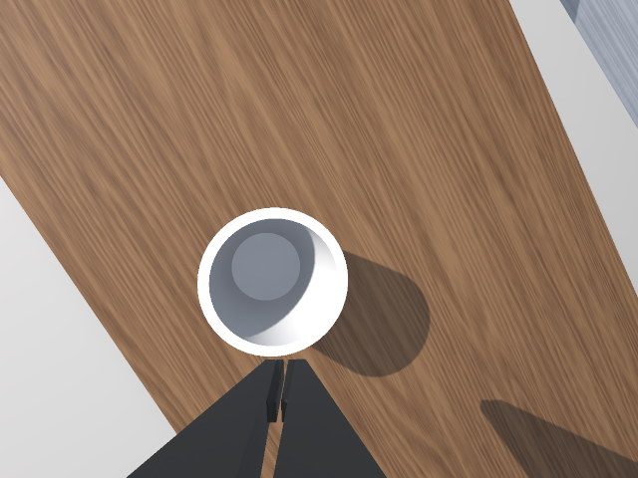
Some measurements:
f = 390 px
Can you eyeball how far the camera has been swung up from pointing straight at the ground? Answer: Roughly 12 degrees
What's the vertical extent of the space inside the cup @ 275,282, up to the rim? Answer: Roughly 5 centimetres
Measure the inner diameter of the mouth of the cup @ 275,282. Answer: Roughly 5 centimetres
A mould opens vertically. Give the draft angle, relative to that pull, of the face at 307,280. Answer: Roughly 10 degrees
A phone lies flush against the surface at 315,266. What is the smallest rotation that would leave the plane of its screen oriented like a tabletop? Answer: Roughly 81 degrees
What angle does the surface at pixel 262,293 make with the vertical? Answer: Roughly 90 degrees
